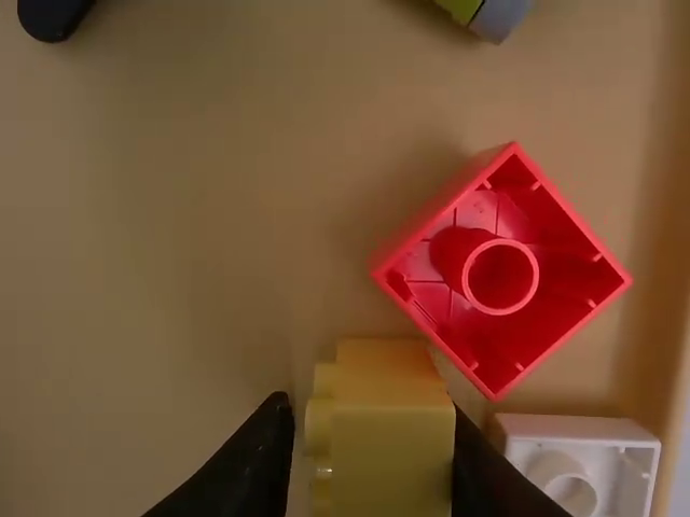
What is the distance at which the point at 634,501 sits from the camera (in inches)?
3.45

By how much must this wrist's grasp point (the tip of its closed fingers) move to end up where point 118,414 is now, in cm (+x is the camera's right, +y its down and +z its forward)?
(-5.6, 0.1, 0.3)

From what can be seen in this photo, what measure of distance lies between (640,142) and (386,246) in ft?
0.187

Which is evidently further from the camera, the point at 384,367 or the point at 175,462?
the point at 175,462

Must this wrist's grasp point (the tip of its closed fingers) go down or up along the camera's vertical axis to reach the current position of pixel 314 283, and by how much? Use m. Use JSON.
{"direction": "up", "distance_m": 0.030}

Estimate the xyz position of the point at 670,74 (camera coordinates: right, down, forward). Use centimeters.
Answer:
(6.3, -3.8, 8.4)

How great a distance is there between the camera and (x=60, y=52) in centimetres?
8.4

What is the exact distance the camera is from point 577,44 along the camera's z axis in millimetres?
82

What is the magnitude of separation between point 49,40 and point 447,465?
4.15 inches

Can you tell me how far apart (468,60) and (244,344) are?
7.6 centimetres

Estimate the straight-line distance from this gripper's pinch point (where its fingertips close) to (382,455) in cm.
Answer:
3.3

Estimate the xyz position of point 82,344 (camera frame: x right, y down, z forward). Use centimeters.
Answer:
(-6.2, 1.8, 9.5)

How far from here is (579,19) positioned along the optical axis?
82 mm

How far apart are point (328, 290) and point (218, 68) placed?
51 mm

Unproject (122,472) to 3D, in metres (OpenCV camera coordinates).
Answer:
(-0.056, 0.050, 0.100)

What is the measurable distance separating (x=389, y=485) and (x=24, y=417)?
0.090 m

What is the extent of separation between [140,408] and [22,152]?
61 mm

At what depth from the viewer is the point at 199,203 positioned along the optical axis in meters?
0.089

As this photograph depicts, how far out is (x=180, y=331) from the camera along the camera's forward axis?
94mm

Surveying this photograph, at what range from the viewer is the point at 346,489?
63mm

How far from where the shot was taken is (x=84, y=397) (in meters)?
0.097

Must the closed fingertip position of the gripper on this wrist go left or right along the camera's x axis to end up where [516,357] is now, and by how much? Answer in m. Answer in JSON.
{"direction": "right", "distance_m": 0.029}

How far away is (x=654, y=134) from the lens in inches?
3.37
